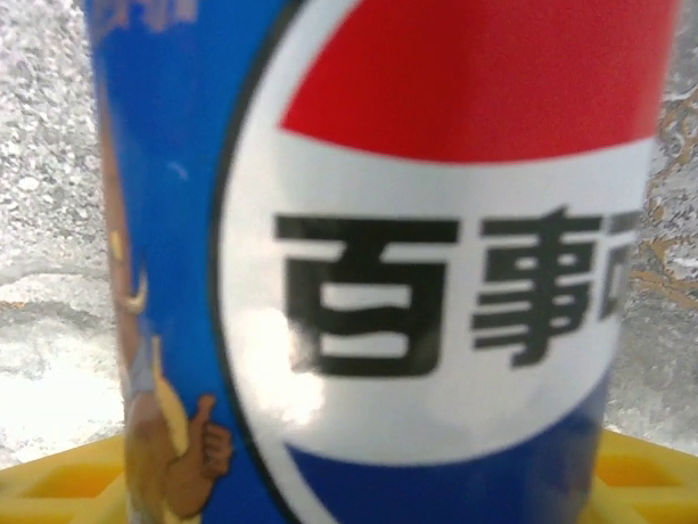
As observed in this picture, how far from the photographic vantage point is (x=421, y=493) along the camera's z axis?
0.04 meters

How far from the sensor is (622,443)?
0.238 ft

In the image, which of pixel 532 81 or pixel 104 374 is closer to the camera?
pixel 532 81

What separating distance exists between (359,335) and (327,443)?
11mm

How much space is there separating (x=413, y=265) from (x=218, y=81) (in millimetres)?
22

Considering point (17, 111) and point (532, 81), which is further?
point (17, 111)

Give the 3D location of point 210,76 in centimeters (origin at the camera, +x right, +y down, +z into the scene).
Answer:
(-1.1, -1.5, 3.5)

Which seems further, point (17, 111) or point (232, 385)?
point (17, 111)

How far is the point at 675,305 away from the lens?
0.316 ft

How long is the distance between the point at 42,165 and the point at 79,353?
0.04 meters

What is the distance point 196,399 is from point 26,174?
0.218 feet

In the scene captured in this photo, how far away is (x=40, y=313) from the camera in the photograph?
8.6 centimetres

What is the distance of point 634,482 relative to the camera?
0.07 meters

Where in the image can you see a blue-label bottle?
(435, 275)

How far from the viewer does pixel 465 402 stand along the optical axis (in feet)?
0.13

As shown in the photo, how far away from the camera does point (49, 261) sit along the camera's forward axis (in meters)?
0.08

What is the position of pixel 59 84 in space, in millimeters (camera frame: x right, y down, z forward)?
(-51, -31, 78)

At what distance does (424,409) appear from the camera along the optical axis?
0.129 feet
